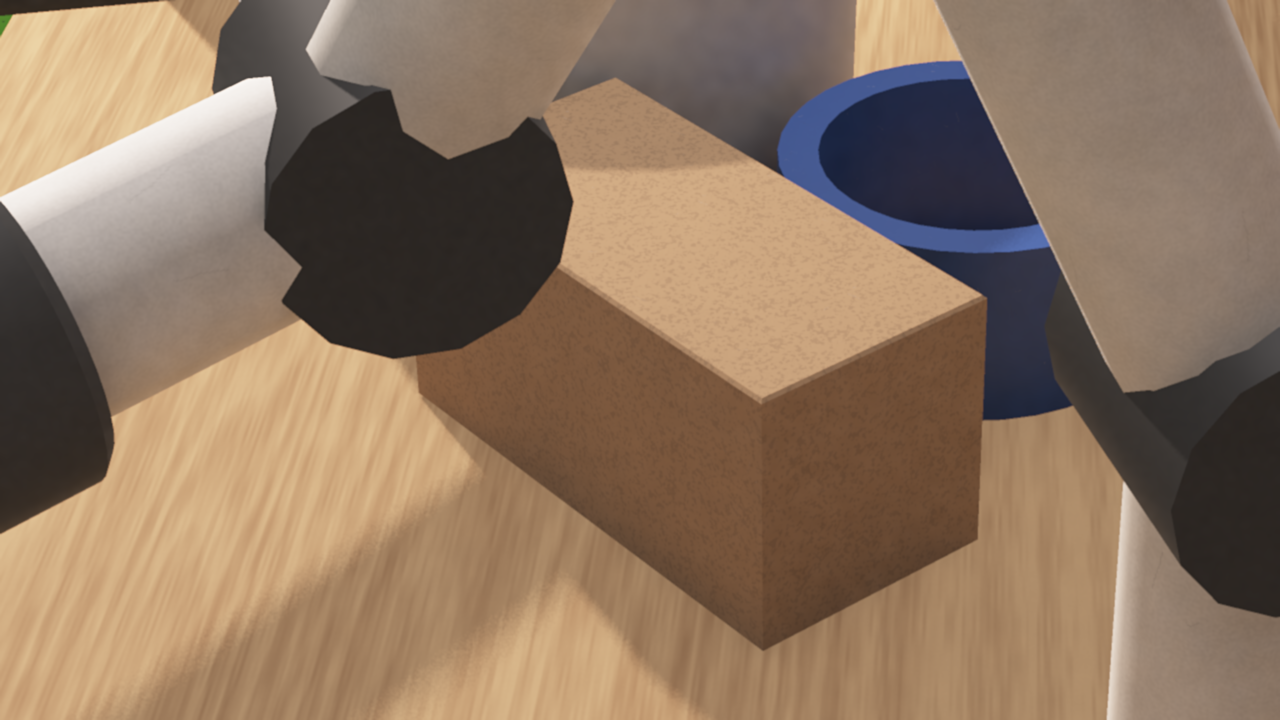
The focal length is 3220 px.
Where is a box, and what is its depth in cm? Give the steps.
Pixel: (732, 376)
Edge pixels: (628, 549), (832, 206)
Span in the image = √((832 − 628)² + (549 − 206)²) = 399 px
True span ≈ 9.1 cm
Distance from the camera = focal length × true span / span in the image = 3220 × 9.1 / 399 = 73.4 cm
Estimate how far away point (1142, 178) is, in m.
0.498
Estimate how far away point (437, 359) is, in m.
0.786
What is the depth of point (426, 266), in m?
0.550
